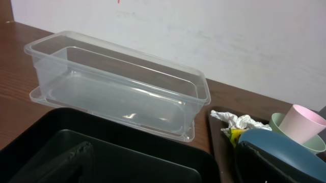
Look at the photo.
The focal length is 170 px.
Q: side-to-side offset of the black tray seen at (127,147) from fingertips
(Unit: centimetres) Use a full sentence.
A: The left/right displacement of the black tray seen at (127,147) relative to the tool tip is 6.1 cm to the left.
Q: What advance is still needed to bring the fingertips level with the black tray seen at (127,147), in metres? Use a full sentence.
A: Along the gripper's pointing direction, the black tray seen at (127,147) lies ahead of the fingertips by 0.135 m.
